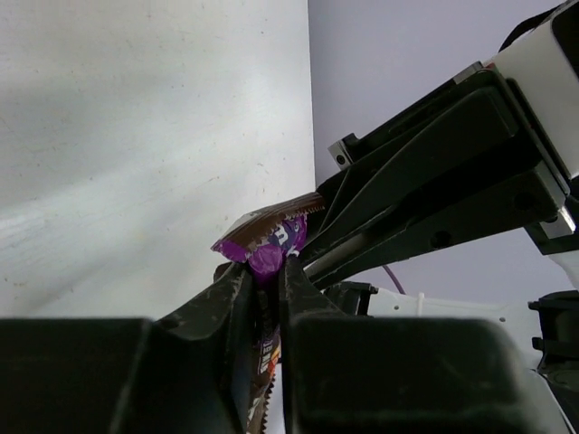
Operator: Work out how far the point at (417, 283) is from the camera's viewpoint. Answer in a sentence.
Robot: In this image, the depth of the point at (417, 283) is roughly 75.3 cm.
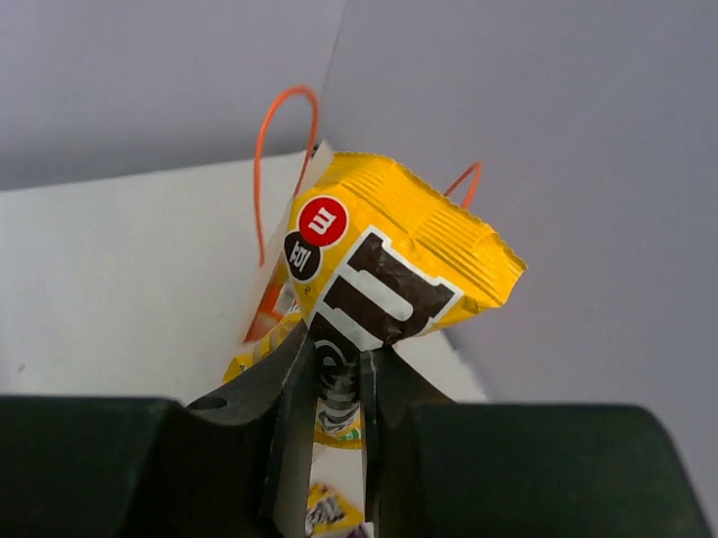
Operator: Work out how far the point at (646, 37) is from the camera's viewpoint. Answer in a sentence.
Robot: In this image, the depth of the point at (646, 37) is roughly 34.3 cm.
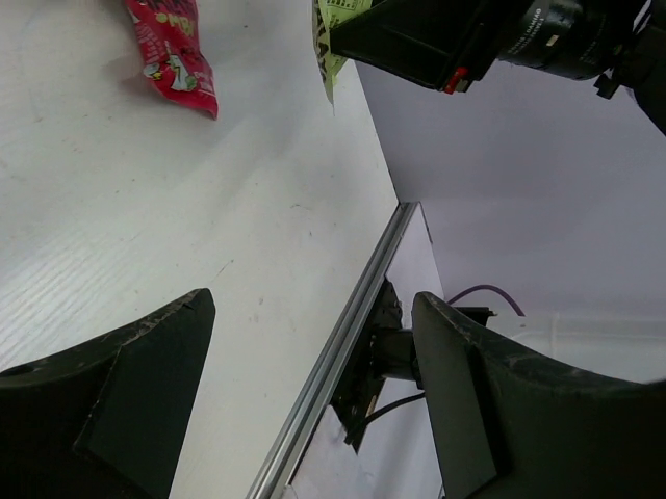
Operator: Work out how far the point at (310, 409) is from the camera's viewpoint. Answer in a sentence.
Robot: In this image, the depth of the point at (310, 409) is roughly 40.8 cm.
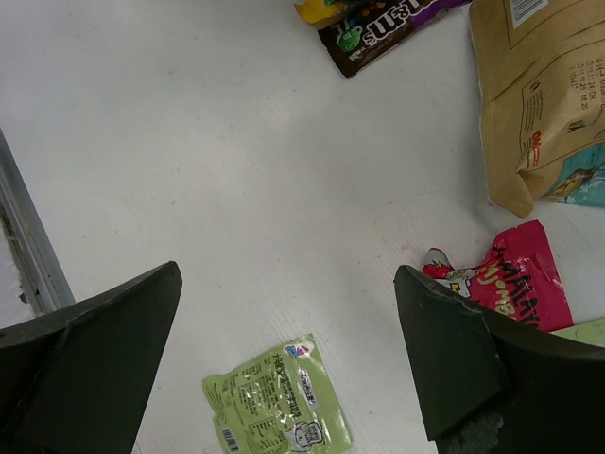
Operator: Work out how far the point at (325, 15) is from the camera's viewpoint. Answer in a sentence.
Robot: In this image, the depth of the point at (325, 15) is roughly 32.6 cm.
